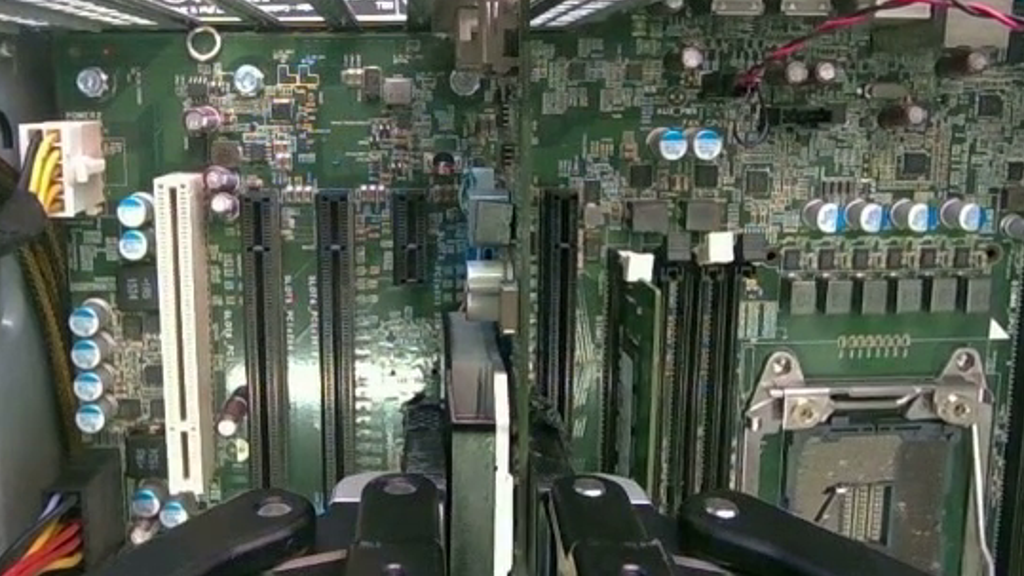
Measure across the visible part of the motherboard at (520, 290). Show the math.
Real size ≈ 27.3 cm
Opposite edges: (71, 276), (1021, 306)
Size in the image = √((1021 - 71)² + (306 - 276)²) = 950 px
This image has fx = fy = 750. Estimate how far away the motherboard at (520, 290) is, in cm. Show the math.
Depth = focal length · real size / size in the image = 750 · 27.3 / 950 = 21.6 cm
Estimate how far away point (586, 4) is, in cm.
14.7
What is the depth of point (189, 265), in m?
0.196
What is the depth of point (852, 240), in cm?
21.3
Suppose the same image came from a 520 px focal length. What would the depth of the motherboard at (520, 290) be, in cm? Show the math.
Depth = focal length · real size / size in the image = 520 · 27.3 / 950 = 14.9 cm
